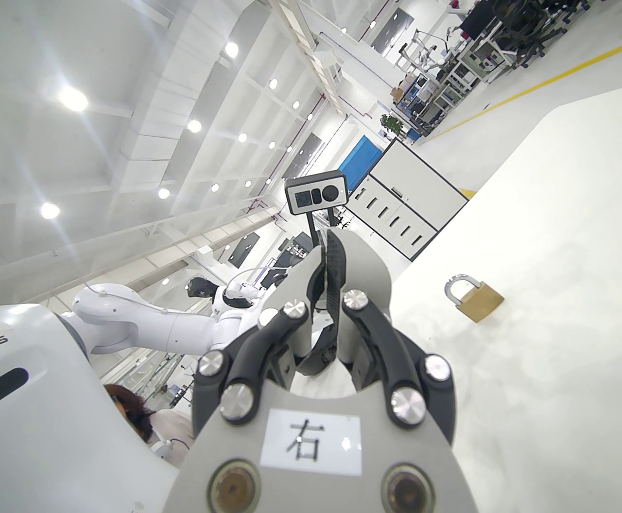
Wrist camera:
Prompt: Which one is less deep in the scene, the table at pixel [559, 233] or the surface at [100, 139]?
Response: table at pixel [559, 233]

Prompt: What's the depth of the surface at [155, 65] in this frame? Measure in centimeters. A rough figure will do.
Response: 261

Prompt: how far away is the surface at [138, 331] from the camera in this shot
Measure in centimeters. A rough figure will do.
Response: 48

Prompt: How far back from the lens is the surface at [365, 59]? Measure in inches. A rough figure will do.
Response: 189

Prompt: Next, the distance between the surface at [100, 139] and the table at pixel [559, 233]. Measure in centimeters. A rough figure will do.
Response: 408

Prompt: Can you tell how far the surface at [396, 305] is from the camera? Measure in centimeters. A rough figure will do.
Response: 49

